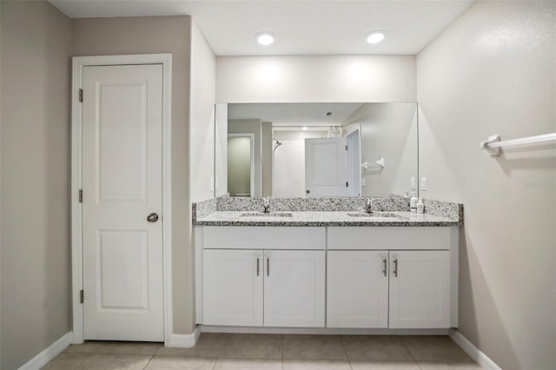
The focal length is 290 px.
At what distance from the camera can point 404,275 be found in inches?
79.9

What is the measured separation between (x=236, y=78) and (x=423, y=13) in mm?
1511

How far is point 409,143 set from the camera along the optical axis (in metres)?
2.58

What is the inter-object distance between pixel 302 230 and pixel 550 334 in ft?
4.46

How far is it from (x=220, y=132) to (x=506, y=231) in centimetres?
218

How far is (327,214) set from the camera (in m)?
2.45

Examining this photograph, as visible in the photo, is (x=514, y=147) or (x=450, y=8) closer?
(x=514, y=147)

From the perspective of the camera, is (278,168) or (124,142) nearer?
(124,142)

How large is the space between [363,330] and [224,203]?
1519 millimetres

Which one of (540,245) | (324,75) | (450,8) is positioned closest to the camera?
(540,245)

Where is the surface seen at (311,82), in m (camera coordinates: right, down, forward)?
(0.30, -0.93, 2.59)

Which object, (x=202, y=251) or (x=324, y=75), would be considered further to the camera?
(x=324, y=75)

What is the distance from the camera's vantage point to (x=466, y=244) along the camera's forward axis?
1.95 meters

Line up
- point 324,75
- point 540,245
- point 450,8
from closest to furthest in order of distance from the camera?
point 540,245
point 450,8
point 324,75

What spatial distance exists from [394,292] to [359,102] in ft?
5.24

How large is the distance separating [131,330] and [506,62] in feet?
9.38

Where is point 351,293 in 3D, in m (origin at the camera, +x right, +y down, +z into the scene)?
(0.52, 0.76, 2.04)

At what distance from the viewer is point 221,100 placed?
2596 millimetres

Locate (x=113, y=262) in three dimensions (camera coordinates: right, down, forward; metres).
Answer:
(-1.15, 0.54, 2.00)

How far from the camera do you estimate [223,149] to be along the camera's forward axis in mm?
2602

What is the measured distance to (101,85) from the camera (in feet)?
6.56

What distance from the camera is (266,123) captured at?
2.67 metres

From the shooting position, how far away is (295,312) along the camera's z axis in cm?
205
